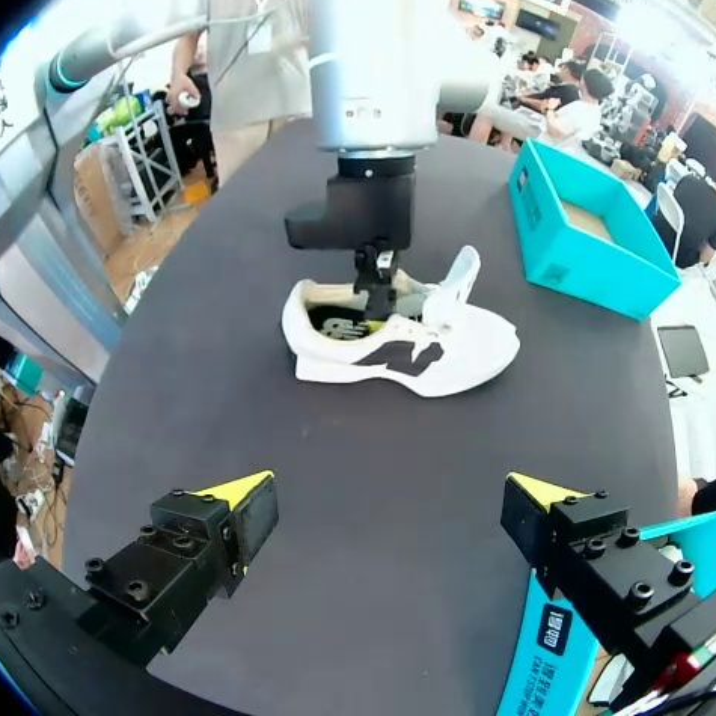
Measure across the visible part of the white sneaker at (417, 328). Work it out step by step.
Real size ≈ 24.6 cm
Edges: (295, 354), (495, 313)
Size in pixels = sqrt((495 - 295)^2 + (354 - 313)^2) = 204 px
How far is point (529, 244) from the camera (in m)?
0.508
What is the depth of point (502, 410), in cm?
39.3
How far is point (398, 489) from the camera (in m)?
0.336
